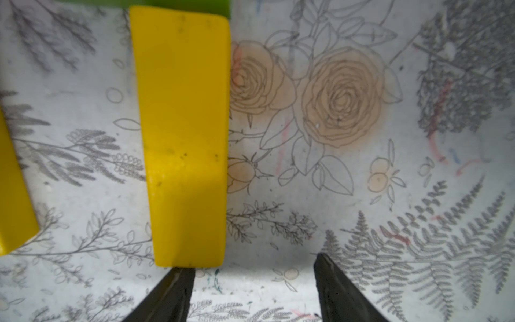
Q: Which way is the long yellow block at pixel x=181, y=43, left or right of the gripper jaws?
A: left
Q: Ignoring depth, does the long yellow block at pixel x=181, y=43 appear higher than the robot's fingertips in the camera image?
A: yes
